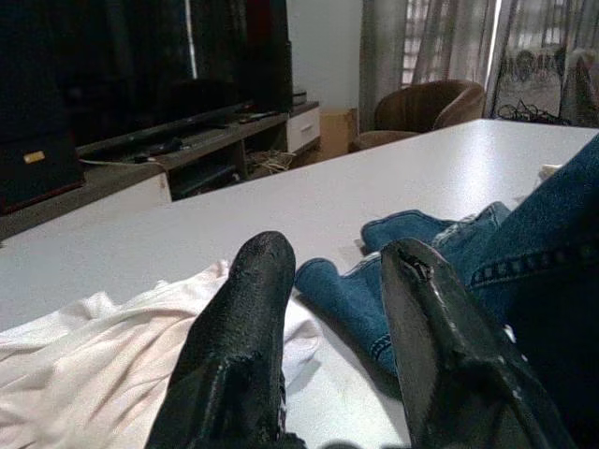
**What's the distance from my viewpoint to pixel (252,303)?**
It's 69 mm away.

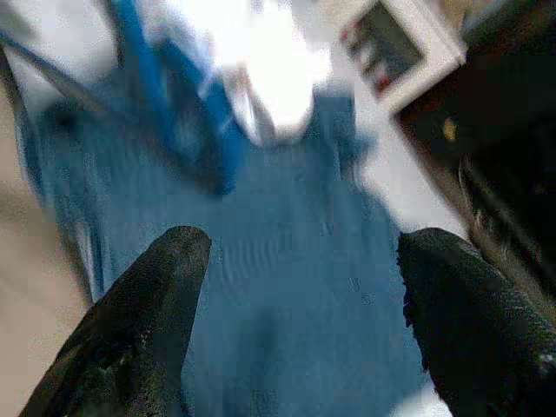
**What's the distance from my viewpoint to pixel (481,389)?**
It's 66 mm away.

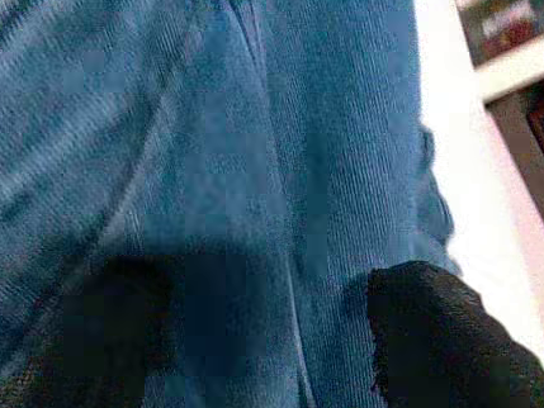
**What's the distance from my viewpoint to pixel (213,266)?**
It's 102 mm away.

